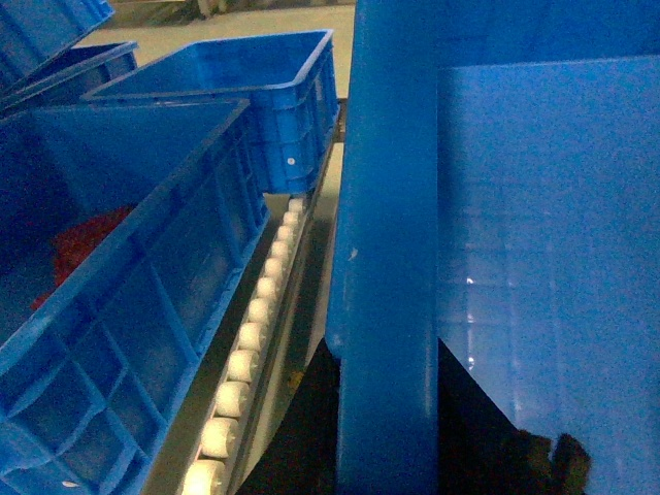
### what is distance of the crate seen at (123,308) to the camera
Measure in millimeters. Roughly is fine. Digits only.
285

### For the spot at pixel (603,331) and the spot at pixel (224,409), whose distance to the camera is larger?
spot at pixel (224,409)

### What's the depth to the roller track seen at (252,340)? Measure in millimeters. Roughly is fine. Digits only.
421

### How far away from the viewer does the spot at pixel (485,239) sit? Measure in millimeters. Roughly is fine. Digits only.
237

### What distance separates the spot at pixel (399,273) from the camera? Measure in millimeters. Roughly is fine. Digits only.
74

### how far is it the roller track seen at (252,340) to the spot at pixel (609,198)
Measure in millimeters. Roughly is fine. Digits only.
325

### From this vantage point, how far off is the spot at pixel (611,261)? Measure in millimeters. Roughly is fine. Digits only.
228

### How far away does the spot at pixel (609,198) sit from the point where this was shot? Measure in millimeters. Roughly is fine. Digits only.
239

